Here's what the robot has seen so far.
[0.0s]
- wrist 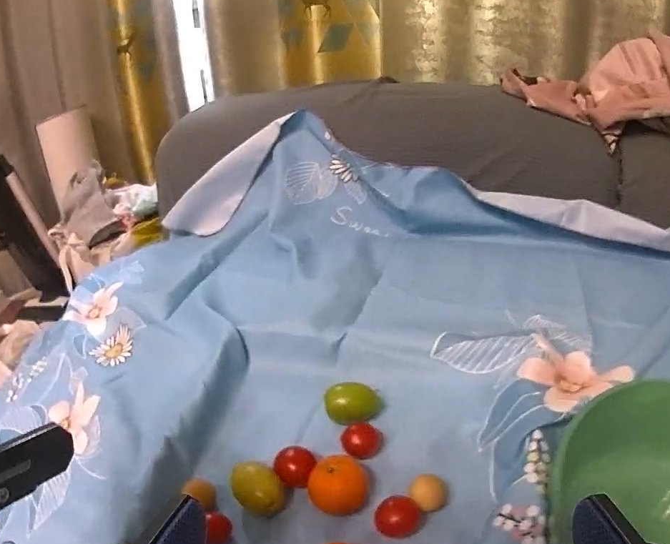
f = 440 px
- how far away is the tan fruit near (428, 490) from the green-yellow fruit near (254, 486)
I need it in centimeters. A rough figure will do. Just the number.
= 12
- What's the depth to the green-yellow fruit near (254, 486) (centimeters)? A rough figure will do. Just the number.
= 27
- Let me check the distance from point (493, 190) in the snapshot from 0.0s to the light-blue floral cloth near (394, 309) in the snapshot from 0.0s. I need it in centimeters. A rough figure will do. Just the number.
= 26
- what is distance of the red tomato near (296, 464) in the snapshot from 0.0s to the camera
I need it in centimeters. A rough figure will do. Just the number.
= 29
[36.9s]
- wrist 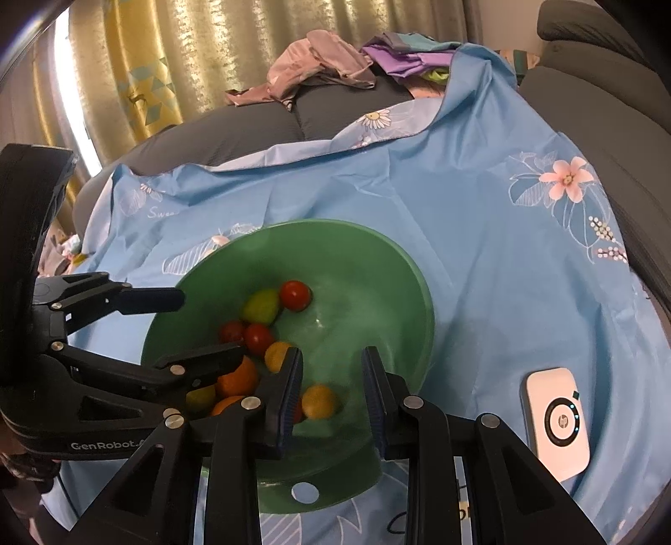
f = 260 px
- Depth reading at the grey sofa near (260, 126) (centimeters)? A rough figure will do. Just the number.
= 48
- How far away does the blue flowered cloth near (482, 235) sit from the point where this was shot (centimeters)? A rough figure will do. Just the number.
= 29
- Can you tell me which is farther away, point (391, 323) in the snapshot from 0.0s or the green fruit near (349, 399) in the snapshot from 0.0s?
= point (391, 323) in the snapshot from 0.0s
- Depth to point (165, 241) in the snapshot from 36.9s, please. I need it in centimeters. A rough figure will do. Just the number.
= 41
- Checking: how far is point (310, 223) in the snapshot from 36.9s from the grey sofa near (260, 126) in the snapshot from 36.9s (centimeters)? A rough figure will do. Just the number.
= 43
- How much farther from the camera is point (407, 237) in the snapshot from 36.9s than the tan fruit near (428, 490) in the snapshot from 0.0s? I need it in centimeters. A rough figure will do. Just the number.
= 5
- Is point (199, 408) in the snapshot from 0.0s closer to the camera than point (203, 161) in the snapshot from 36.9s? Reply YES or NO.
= YES
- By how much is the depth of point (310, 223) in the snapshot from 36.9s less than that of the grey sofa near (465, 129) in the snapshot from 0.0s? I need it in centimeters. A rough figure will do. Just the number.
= 38
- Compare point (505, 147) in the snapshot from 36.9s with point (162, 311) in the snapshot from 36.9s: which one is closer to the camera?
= point (162, 311) in the snapshot from 36.9s
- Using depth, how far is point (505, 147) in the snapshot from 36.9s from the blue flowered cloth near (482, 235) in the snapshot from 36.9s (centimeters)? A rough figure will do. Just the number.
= 28
